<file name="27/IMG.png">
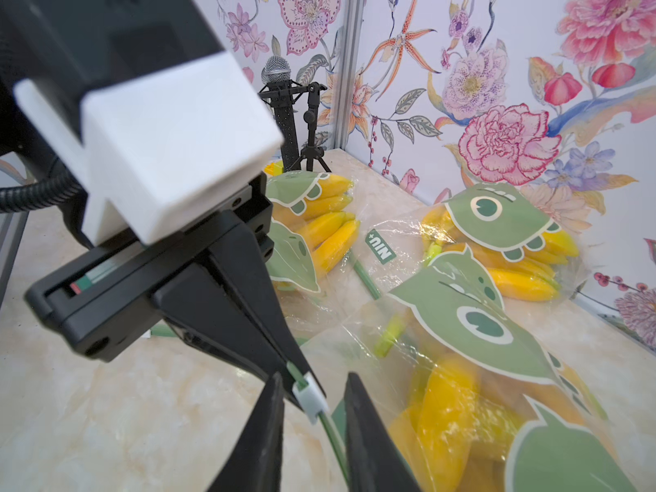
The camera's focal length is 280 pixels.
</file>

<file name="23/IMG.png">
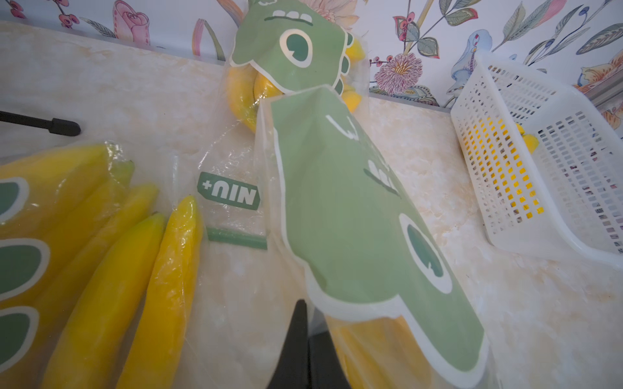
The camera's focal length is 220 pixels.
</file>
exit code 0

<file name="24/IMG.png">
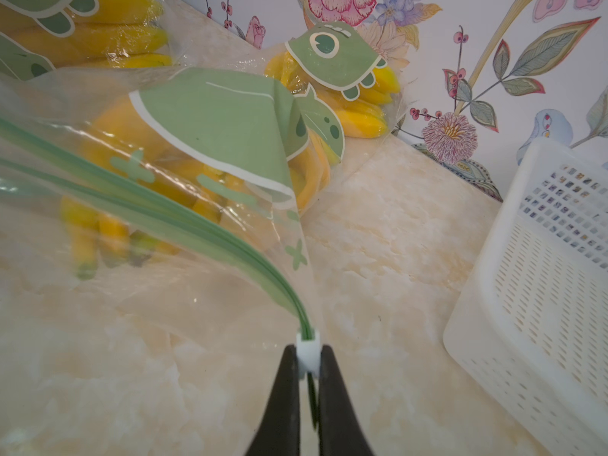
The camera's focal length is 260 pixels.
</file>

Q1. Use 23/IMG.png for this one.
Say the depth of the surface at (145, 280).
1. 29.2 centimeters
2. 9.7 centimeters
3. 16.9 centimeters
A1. 3

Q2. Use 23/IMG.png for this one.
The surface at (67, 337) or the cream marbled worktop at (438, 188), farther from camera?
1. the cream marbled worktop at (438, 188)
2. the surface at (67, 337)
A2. 1

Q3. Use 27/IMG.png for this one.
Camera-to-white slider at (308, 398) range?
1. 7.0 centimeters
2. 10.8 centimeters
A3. 2

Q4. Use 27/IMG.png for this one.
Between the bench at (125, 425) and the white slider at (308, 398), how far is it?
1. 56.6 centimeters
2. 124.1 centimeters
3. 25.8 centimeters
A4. 3

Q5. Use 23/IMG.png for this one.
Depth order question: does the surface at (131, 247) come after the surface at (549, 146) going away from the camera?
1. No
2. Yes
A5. 1

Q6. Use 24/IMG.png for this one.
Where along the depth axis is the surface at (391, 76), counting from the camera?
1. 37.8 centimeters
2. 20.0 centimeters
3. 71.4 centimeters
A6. 1

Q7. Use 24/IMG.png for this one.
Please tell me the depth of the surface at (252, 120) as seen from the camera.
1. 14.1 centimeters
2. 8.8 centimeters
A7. 1

